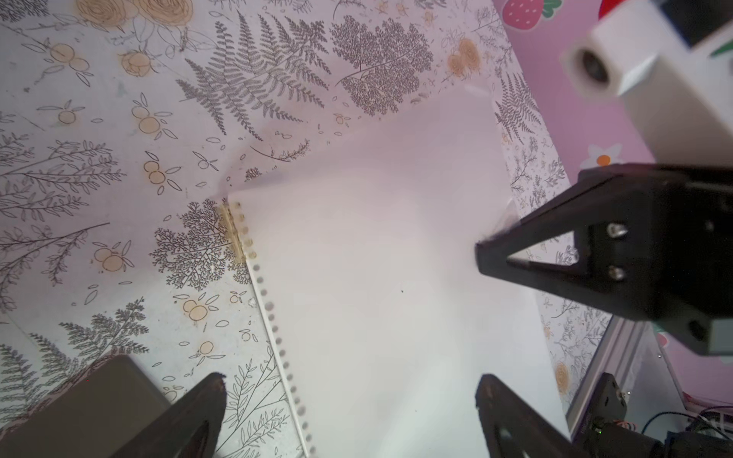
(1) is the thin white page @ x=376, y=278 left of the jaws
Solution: Nope
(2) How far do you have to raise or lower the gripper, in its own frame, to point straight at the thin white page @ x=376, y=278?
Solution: 49 mm down
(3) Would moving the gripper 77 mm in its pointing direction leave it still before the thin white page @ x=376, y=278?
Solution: Yep
